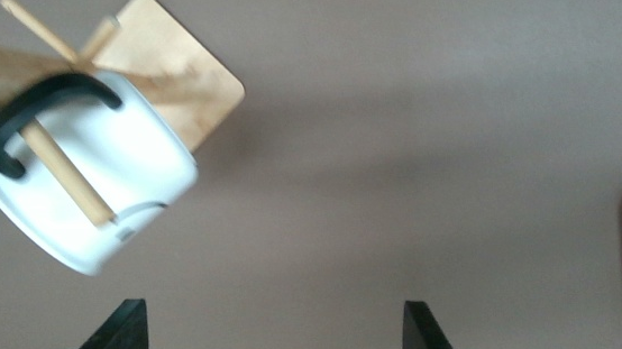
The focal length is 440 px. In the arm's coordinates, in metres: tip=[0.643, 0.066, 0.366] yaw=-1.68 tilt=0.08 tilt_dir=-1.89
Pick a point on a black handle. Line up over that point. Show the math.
Black handle: pixel (61, 88)
Going straight down, the gripper lands at: (272, 179)
Error right in the picture ≈ -0.095 m
Error up in the picture ≈ 0.093 m
Picture right, in the arm's axes = (cos(yaw), sin(yaw)) = (cos(-1.68), sin(-1.68)) = (-0.109, -0.994)
Picture up, in the arm's axes = (-sin(yaw), cos(yaw)) = (0.994, -0.109)
Move = error right * picture right + error up * picture up = -0.095 * (-0.109, -0.994) + 0.093 * (0.994, -0.109) = (0.103, 0.084) m
New position = tip + move = (0.643, 0.066) + (0.103, 0.084) = (0.746, 0.150) m
Length of the move = sqrt(0.103^2 + 0.084^2) = 0.133 m
Lined up before the move (within 0.02 m)? 0.133 >= 0.02, so no
